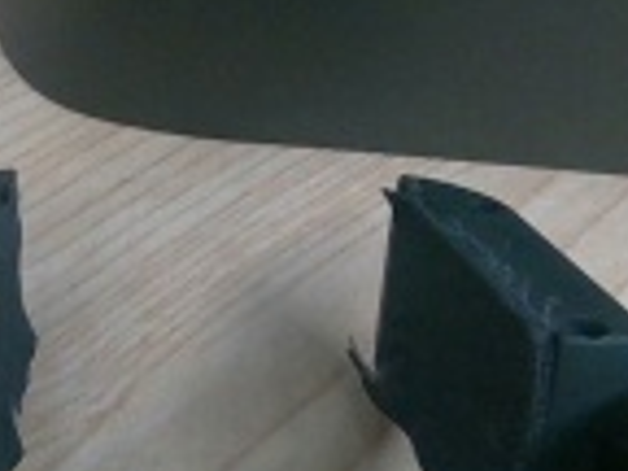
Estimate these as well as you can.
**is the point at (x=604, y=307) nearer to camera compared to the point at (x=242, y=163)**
yep

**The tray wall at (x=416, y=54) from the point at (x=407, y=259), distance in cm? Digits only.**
3.0

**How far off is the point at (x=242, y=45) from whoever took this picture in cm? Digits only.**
11.0

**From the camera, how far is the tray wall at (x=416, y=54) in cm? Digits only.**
11.3

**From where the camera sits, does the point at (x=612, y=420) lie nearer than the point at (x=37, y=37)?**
yep

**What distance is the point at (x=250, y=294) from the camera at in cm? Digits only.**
11.6

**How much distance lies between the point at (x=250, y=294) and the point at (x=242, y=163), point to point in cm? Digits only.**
1.9

